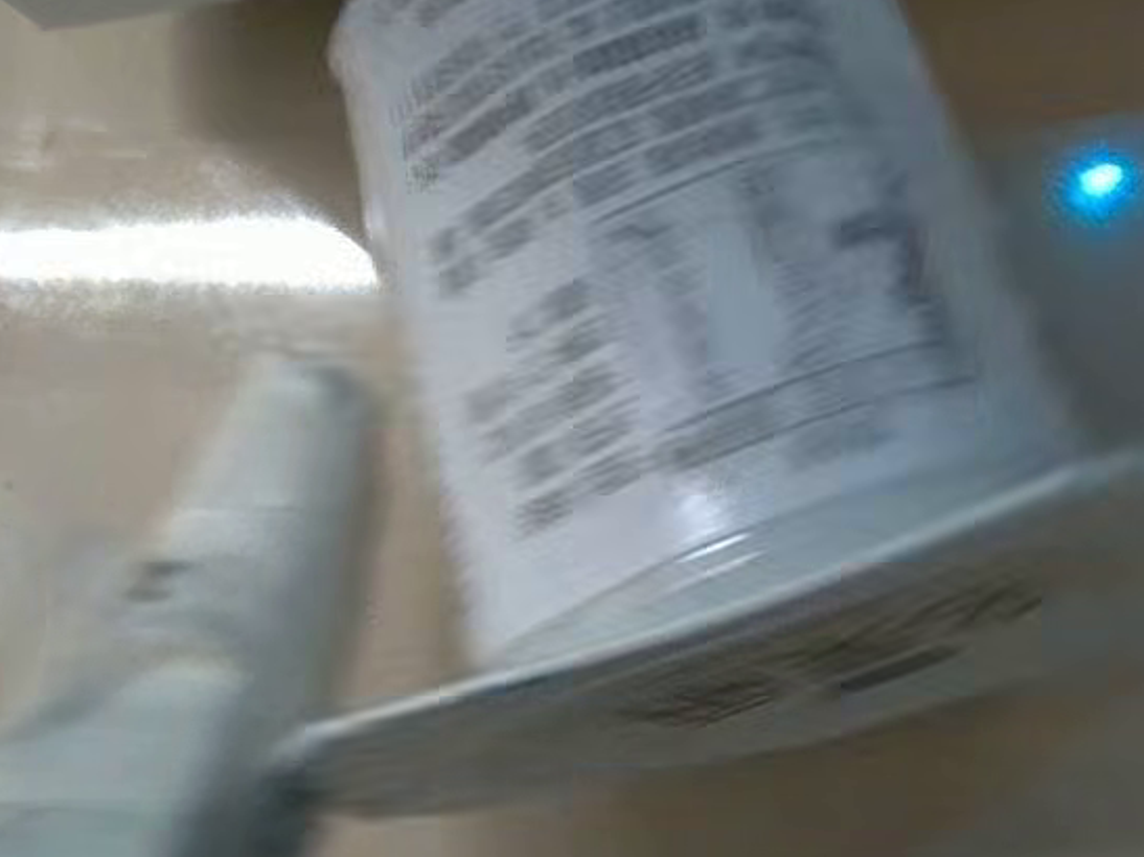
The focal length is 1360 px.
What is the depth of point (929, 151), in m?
0.104
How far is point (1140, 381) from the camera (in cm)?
13.1
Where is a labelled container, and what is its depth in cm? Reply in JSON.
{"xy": [682, 226], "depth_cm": 9.3}
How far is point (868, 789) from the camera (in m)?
0.132
